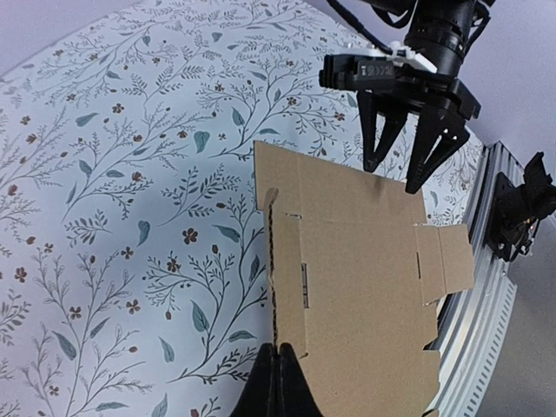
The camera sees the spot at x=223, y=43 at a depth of 43.8 centimeters.
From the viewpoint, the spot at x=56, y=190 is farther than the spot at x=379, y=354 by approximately 4.8 centimeters.
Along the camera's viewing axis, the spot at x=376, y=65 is 17.5 centimeters out.
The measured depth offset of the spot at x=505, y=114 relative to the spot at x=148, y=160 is 19.1 centimeters.
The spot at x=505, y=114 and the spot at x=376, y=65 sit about 57.2 centimeters from each other.
